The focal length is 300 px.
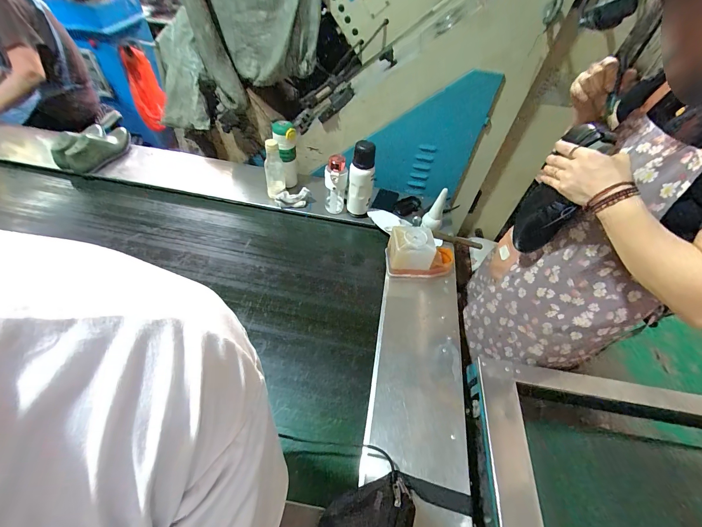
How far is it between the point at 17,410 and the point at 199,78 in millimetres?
1466

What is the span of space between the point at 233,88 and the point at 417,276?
1.00 metres

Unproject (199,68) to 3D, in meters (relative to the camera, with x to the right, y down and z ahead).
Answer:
(-0.629, -0.811, 1.262)

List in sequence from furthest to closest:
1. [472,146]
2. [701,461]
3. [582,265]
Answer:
[472,146] → [701,461] → [582,265]

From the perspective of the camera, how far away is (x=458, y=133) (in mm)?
1120

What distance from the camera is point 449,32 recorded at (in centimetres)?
96.9

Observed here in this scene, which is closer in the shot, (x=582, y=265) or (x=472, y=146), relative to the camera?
(x=582, y=265)

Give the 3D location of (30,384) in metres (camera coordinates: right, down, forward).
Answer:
(-0.138, 0.052, 0.131)

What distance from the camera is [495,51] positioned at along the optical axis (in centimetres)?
117.1

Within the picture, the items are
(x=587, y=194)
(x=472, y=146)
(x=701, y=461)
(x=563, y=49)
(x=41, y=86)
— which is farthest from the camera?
(x=41, y=86)

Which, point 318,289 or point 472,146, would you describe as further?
point 472,146

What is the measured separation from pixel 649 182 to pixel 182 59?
5.230 feet

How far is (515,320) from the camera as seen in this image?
75.5cm

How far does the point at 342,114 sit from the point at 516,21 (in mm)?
680

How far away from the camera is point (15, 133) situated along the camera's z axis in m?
1.21

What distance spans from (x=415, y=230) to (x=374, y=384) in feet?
1.41

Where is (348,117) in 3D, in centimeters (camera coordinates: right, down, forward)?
(-1.1, -53.6, 111.8)

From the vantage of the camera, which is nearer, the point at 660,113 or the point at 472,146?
the point at 660,113

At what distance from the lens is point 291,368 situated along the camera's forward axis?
2.414 ft

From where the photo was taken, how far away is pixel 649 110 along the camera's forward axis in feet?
1.89

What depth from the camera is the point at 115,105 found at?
200.3 cm

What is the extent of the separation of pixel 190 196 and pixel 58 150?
452mm

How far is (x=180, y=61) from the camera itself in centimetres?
127.6
